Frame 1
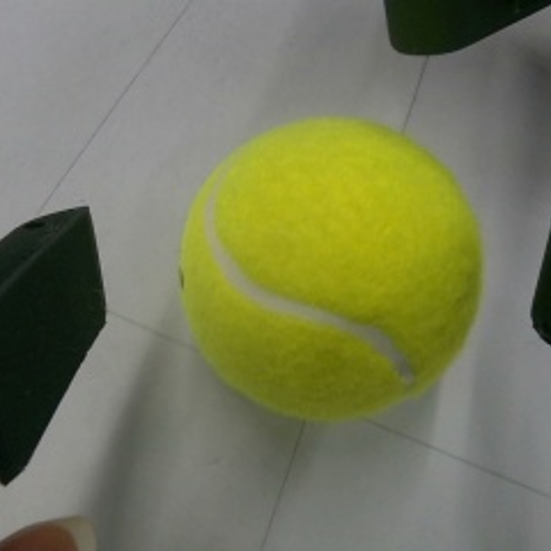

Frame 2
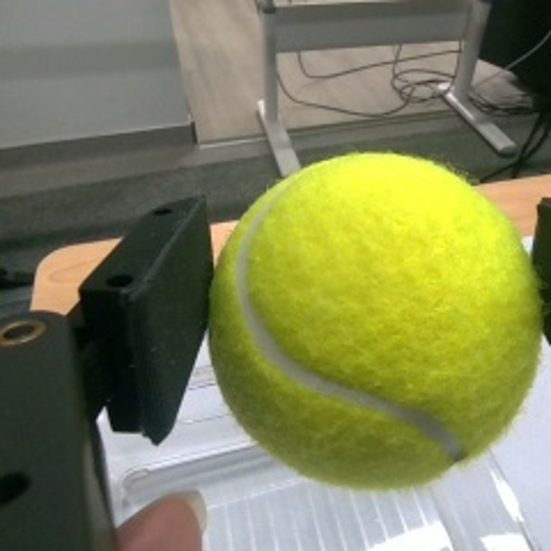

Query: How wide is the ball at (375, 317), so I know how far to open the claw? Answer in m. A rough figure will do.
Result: about 0.05 m
